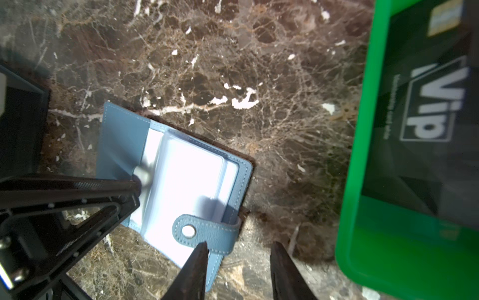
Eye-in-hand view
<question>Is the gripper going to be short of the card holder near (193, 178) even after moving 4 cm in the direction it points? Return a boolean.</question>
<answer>True</answer>
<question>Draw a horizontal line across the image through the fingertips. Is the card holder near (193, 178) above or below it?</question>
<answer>Above</answer>
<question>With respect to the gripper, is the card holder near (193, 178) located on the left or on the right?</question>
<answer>left</answer>
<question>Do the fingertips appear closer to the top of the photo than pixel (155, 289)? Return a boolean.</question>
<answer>True</answer>
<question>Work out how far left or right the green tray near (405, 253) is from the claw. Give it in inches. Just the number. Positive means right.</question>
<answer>+3.3</answer>
